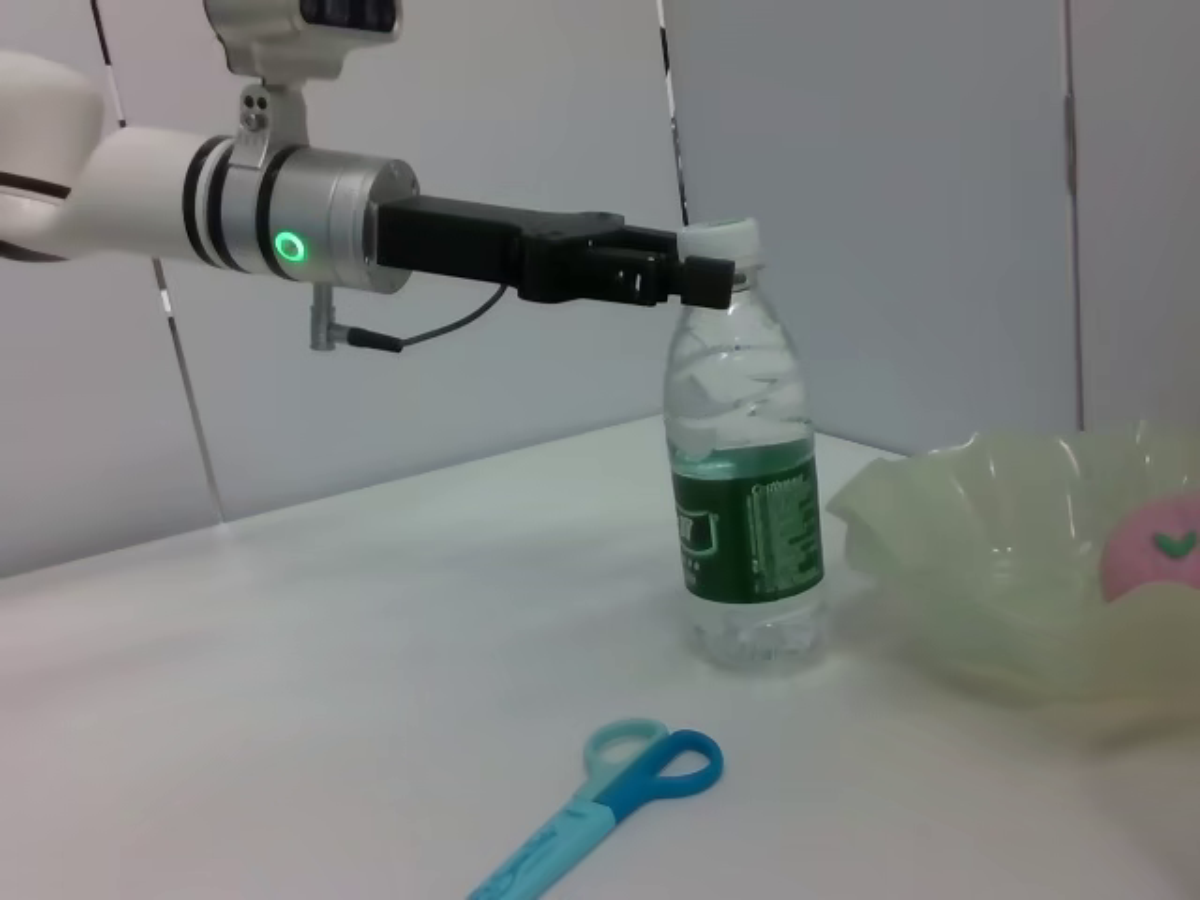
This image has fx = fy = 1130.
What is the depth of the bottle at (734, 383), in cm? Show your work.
Actual span ≈ 17.8 cm
Edge pixels: (719, 224), (762, 666)
Span in pixels = √((762 − 719)² + (666 − 224)²) = 444 px
Depth = focal length × actual span / span in pixels = 1130 × 17.8 / 444 = 45.3 cm
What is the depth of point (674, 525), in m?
0.67
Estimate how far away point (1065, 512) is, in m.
0.54
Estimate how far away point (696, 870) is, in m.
0.35
